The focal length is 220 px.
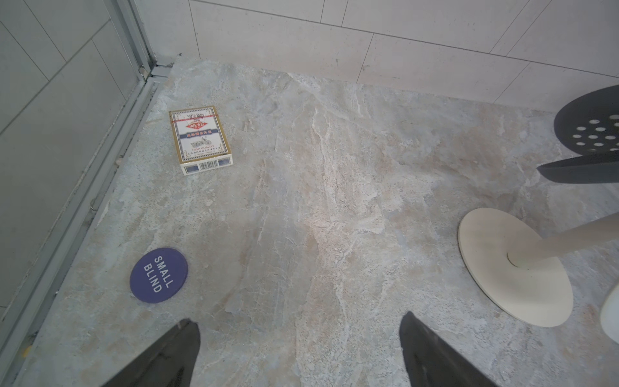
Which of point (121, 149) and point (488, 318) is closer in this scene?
point (488, 318)

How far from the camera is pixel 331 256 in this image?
23.4 centimetres

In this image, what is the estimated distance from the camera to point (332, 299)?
0.21 meters

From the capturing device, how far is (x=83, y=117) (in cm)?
28.5

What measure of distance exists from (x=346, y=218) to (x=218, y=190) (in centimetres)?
15.5

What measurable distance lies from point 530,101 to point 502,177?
0.30 meters

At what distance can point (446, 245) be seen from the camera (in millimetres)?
264

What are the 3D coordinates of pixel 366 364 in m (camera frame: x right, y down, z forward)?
(0.057, 0.133, 0.190)

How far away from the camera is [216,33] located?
37.1 centimetres

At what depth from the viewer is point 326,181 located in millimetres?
285

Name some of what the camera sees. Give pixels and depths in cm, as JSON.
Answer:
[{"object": "round chip", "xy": [158, 275], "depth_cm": 19.7}]

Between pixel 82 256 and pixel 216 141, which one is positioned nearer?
pixel 82 256

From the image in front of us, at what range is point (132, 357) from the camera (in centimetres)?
16.9

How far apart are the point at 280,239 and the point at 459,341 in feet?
0.66

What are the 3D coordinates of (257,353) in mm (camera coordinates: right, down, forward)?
(-37, 119, 182)

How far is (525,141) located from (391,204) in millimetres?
338

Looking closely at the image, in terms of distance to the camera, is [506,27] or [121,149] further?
[506,27]

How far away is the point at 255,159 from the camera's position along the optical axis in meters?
0.28
